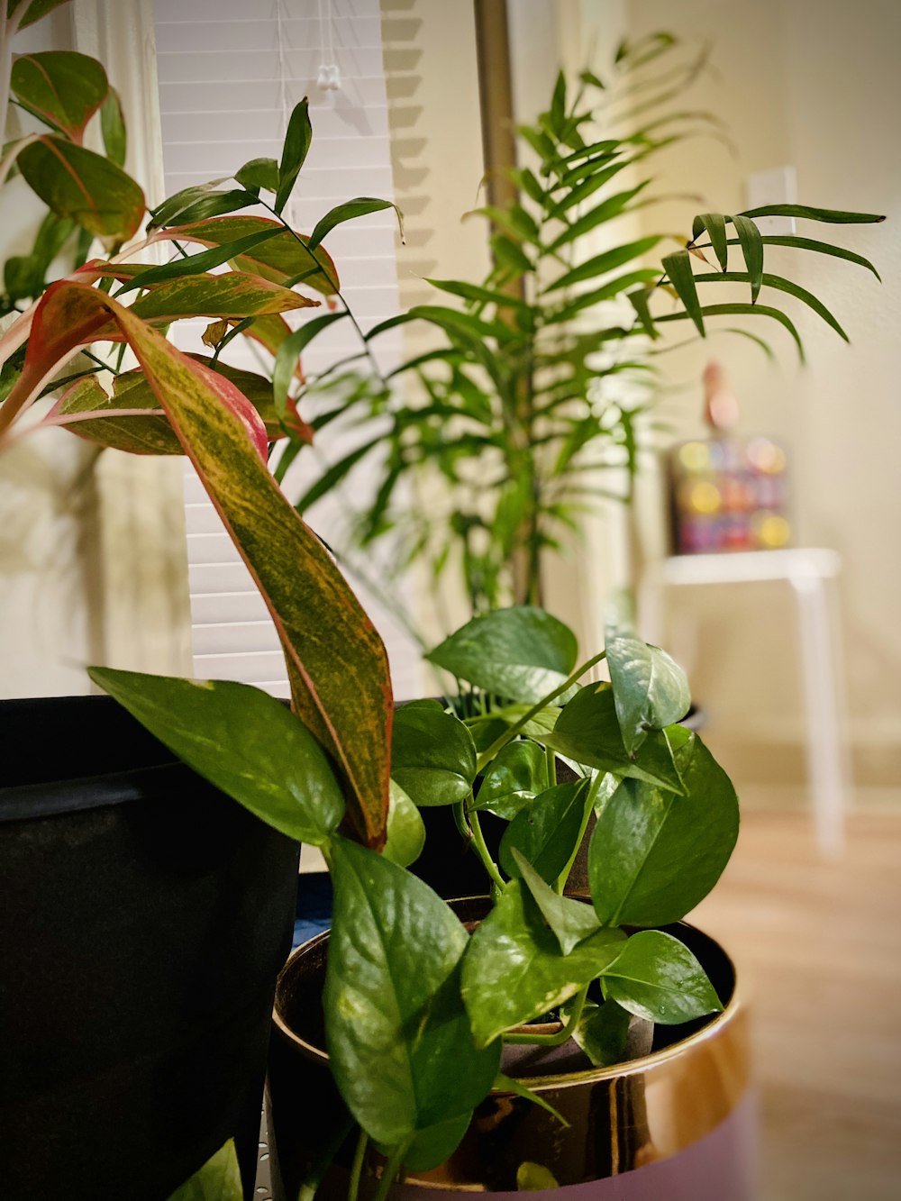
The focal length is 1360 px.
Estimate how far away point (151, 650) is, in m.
0.731
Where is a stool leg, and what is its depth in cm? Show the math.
Position in the image: (821, 714)
Edges: (809, 576), (832, 857)
Apparent size = √((832 − 809)² + (857 − 576)²) = 282 px
Physical size ≈ 40.4 cm
Depth = focal length × physical size ÷ apparent size = 1360 × 40.4 ÷ 282 = 194.8 cm
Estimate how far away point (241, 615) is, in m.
0.690
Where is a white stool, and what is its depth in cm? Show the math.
Position in the image: (811, 655)
Edges: (734, 554), (842, 847)
Apparent size = √((842 − 734)² + (847 − 554)²) = 312 px
Physical size ≈ 45.8 cm
Depth = focal length × physical size ÷ apparent size = 1360 × 45.8 ÷ 312 = 199.6 cm
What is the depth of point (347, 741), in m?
0.432
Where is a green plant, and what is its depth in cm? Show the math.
Position in the image: (533, 929)
Edges: (92, 674), (726, 861)
Apparent size = √((726 − 92)² + (861 − 674)²) = 661 px
Physical size ≈ 21.5 cm
Depth = focal length × physical size ÷ apparent size = 1360 × 21.5 ÷ 661 = 44.2 cm
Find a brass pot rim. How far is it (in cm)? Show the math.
Position in the image: (565, 1078)
Edges: (273, 1020), (731, 1023)
Apparent size = √((731 − 273)² + (1023 − 1020)²) = 458 px
Physical size ≈ 14.4 cm
Depth = focal length × physical size ÷ apparent size = 1360 × 14.4 ÷ 458 = 42.8 cm
